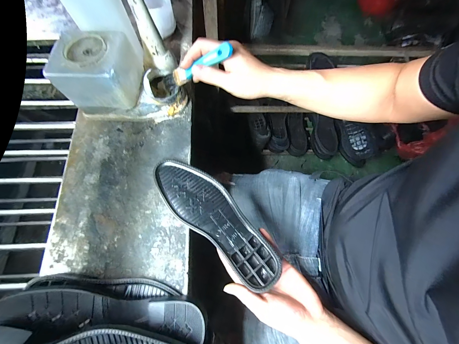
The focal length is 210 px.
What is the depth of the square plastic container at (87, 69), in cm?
36.6
